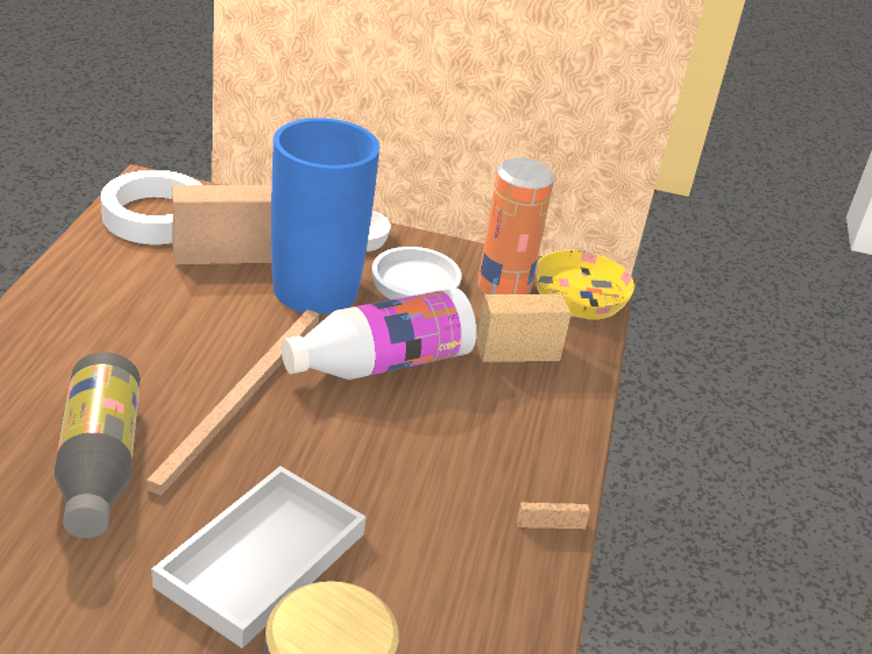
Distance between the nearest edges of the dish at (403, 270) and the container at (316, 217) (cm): 1.4 cm
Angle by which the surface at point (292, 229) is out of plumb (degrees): 2°
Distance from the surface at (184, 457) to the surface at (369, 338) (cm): 18.3 cm
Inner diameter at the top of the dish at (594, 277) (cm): 9.7 cm
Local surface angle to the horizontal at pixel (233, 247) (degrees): 90°
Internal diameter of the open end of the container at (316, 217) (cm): 8.3 cm
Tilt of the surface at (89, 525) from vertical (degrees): 0°
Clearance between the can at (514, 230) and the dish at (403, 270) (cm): 1.7 cm
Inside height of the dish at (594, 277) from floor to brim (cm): 1.6 cm
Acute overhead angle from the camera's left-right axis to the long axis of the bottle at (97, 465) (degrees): 82°
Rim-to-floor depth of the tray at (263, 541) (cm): 1.4 cm
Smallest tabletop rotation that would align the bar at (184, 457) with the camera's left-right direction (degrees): 67°
